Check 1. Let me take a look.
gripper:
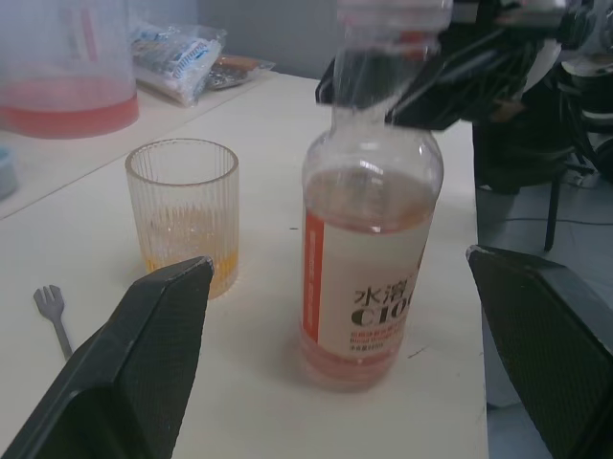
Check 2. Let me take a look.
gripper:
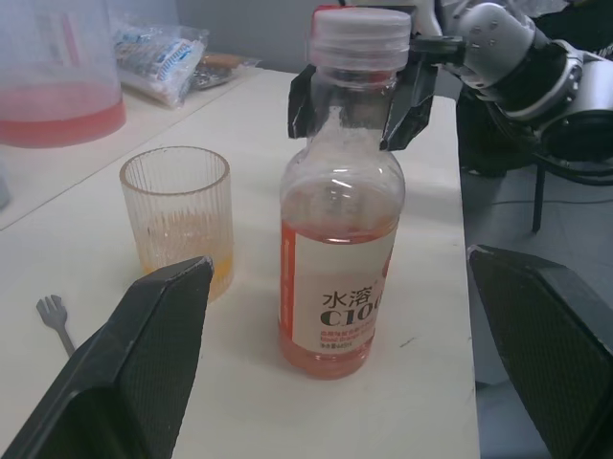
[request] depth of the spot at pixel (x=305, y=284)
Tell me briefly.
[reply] Roughly 19.5 centimetres from the viewpoint.
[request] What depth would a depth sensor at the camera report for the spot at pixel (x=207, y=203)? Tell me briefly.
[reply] About 23.5 centimetres from the camera.
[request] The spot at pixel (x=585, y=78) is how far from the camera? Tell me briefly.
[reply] Around 27.1 centimetres.
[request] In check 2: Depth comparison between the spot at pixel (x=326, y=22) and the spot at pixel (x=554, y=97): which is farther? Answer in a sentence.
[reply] The spot at pixel (x=554, y=97) is more distant.
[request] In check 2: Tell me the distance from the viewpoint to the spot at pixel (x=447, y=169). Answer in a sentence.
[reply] Its depth is about 46.7 centimetres.
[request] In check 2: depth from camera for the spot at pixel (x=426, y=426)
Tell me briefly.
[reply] Depth: 21.2 centimetres.
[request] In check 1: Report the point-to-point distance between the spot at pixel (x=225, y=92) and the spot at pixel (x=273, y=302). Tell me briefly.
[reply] About 48.2 centimetres, straight-line.
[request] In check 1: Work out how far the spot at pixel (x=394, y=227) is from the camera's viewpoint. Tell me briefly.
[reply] Approximately 16.3 centimetres.
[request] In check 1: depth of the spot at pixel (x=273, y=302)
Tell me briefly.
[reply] About 27.2 centimetres from the camera.
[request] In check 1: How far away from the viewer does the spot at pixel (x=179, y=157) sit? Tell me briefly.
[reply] Close to 26.4 centimetres.
